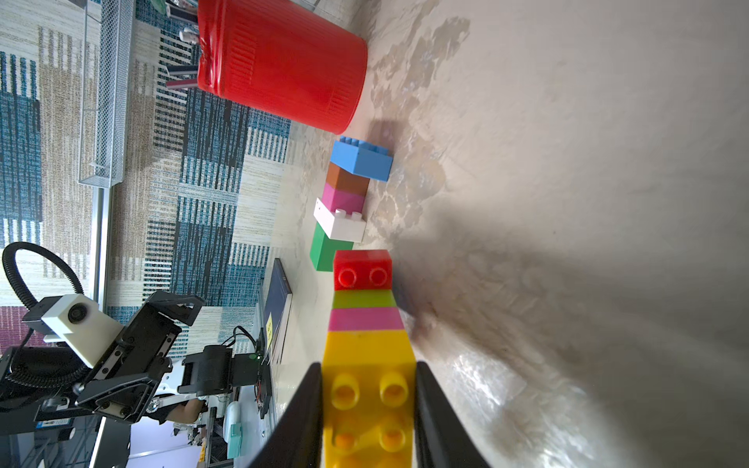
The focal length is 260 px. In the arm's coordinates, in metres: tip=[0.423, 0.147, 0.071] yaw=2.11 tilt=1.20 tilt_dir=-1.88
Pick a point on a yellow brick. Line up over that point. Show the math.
Yellow brick: at (366, 389)
Going straight down, the gripper lands at: (480, 369)
Offset right in the picture ~ 0.011 m, ignoring height (the point only appears left of the landing spot because of the viewpoint)
Offset up in the picture ~ 0.001 m
Picture right, in the arm's axes = (cos(yaw), sin(yaw)) = (cos(2.11), sin(2.11)) = (-0.513, 0.858)
Picture up, in the arm's axes = (-sin(yaw), cos(yaw)) = (-0.858, -0.513)
Move = offset right * picture right + offset up * picture up = 0.011 * (-0.513, 0.858) + 0.001 * (-0.858, -0.513) = (-0.007, 0.009) m
New position = tip + move = (0.423, 0.147) + (-0.007, 0.009) = (0.416, 0.156) m
Distance to move = sqrt((-0.007)**2 + 0.009**2) = 0.011 m
Lined up before moving (within 0.02 m)? 0.011 < 0.02, so yes
